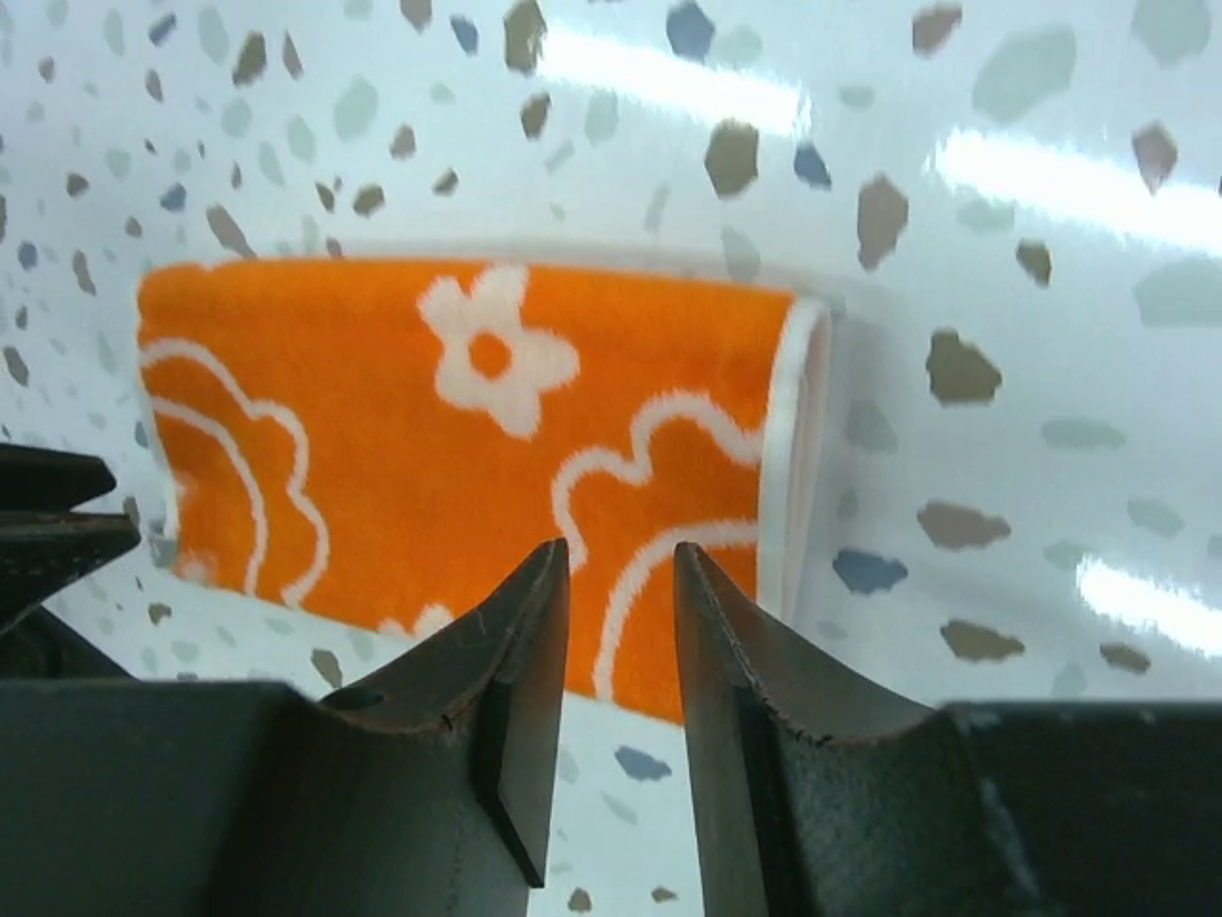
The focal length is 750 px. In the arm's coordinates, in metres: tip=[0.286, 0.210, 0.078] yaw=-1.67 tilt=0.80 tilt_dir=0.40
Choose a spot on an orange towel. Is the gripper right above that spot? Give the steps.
Orange towel: pixel (379, 428)
Spot straight below the gripper: (702, 509)
Gap right in the picture: about -0.112 m
Gap up in the picture: about 0.013 m
Picture right, in the arm's axes = (cos(yaw), sin(yaw)) = (cos(-1.67), sin(-1.67)) = (-0.099, -0.995)
Picture up, in the arm's axes = (-sin(yaw), cos(yaw)) = (0.995, -0.099)
Move = gap right * picture right + gap up * picture up = -0.112 * (-0.099, -0.995) + 0.013 * (0.995, -0.099) = (0.024, 0.110) m
Goal = tip + move = (0.286, 0.210) + (0.024, 0.110) = (0.310, 0.320) m
Distance to move = sqrt(0.024^2 + 0.110^2) = 0.113 m
Lined up (within 0.02 m)? 0.113 >= 0.02, so no
